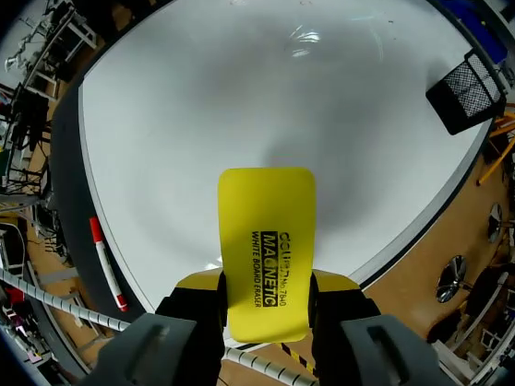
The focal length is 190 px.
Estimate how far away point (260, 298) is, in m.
0.10
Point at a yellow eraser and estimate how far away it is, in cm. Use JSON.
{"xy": [266, 204], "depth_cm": 9.7}
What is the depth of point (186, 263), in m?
0.18
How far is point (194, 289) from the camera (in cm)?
8.2
